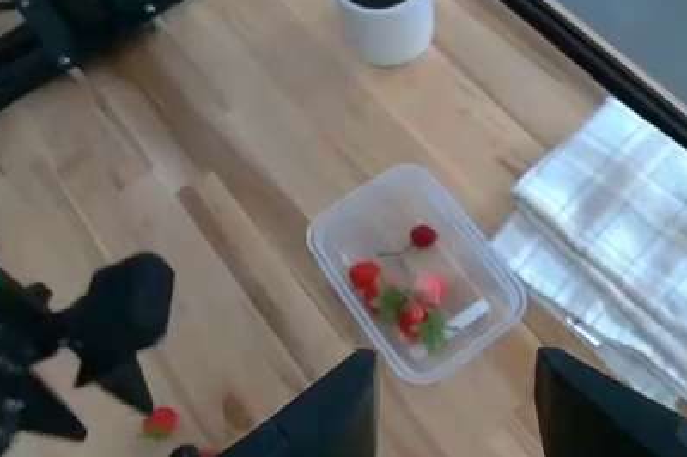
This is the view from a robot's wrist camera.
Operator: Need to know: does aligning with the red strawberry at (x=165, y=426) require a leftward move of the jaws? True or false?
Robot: true
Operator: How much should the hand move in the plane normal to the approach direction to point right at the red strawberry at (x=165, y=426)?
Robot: 21.6 cm to the left, 22.6 cm down.
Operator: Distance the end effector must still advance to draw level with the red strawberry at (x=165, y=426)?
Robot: Approximately 29.6 cm.
